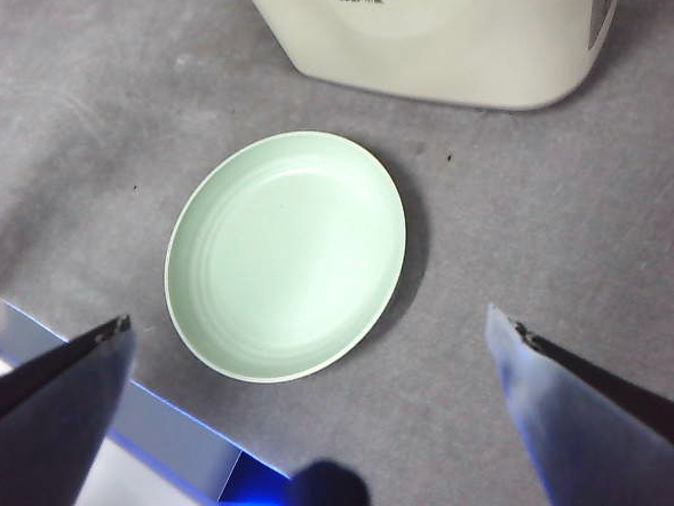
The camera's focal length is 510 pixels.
How far does the hand have to reach forward to get level with the toaster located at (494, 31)?
Answer: 0.205 m
How far does the hand have to reach forward to get level with the plate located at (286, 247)?
Answer: 0.256 m
The plate, relative to the gripper: left side or right side?
Answer: Left
In the left-right direction, how far is the toaster from the fingers?
Answer: Right by 0.103 m
How big a vertical shift, in the tool frame, aims the gripper at the toaster?
Answer: Up by 0.071 m
